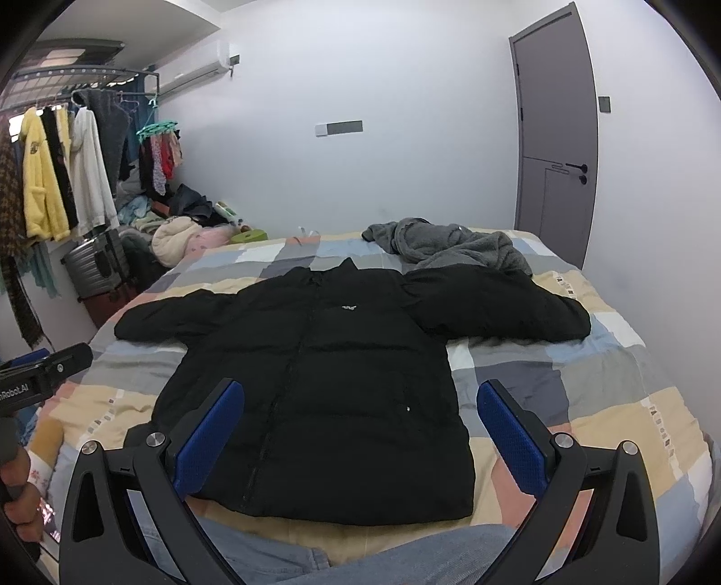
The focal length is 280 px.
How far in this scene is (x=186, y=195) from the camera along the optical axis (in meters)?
1.723

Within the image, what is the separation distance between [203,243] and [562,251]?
7.706 feet

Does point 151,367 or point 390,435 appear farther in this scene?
point 151,367

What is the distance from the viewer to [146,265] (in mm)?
1560

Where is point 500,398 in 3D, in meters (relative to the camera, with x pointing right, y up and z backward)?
(0.056, -0.038, -0.093)

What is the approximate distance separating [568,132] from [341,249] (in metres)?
1.461

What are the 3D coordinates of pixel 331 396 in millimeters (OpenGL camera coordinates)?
(-40, -146, -406)

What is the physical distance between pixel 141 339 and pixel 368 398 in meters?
0.664

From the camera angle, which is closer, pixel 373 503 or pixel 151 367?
pixel 373 503

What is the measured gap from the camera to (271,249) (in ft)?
3.649

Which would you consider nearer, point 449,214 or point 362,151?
point 362,151

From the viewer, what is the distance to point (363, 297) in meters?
0.647

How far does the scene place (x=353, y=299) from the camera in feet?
2.133

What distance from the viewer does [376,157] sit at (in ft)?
5.829

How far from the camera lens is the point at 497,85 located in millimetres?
1371

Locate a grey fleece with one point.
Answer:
(450,245)

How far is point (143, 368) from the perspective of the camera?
0.526 metres

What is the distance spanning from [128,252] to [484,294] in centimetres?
210.6
